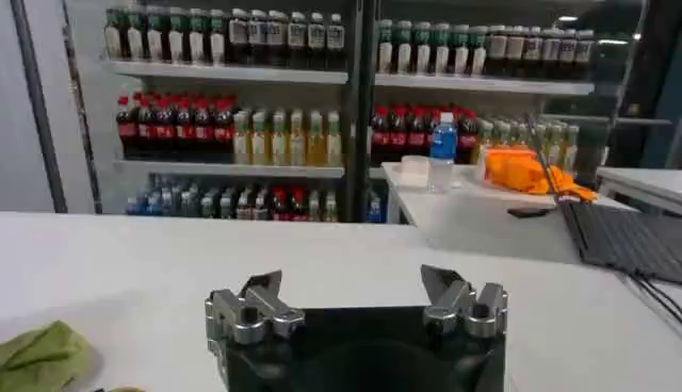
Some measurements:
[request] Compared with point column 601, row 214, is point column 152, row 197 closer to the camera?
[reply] No
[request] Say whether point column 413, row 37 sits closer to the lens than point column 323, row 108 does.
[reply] Yes
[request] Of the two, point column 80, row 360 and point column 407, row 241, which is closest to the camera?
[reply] Point column 80, row 360
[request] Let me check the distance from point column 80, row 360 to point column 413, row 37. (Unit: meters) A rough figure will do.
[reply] Around 1.4 m
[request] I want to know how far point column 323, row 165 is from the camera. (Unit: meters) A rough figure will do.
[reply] Around 1.4 m
